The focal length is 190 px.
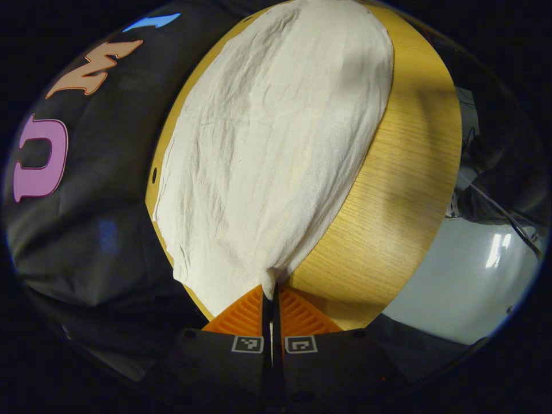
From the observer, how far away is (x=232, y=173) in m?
0.160

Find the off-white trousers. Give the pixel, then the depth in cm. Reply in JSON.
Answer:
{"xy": [275, 149], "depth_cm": 12.8}

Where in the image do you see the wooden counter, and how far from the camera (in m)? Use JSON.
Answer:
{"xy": [401, 172], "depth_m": 0.077}

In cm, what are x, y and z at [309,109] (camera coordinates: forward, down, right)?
(10.6, -7.4, 2.2)

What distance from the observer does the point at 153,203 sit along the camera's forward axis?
49.5 centimetres

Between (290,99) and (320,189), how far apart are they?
8.4 centimetres

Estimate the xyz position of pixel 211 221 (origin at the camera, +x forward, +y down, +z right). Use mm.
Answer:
(178, 17, -65)

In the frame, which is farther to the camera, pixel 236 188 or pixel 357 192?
pixel 236 188

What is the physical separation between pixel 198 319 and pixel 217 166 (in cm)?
67.4

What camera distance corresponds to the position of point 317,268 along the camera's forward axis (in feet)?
0.365

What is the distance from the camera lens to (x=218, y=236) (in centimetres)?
17.4

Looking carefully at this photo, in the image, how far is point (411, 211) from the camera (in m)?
0.074

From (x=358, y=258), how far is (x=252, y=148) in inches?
4.74

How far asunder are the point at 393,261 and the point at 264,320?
0.259ft

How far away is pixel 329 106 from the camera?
3.71 inches

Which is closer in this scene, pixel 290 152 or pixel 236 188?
pixel 290 152

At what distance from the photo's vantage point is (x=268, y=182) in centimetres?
13.3

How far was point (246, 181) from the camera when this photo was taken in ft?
0.485

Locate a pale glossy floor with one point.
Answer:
(470, 282)

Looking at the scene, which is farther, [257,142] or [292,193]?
[257,142]
